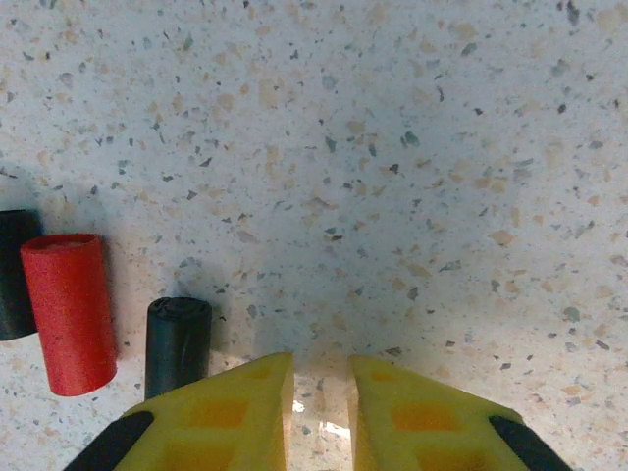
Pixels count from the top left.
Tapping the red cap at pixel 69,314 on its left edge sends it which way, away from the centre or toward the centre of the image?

Toward the centre.

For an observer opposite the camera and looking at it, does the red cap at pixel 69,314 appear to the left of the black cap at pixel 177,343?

No.

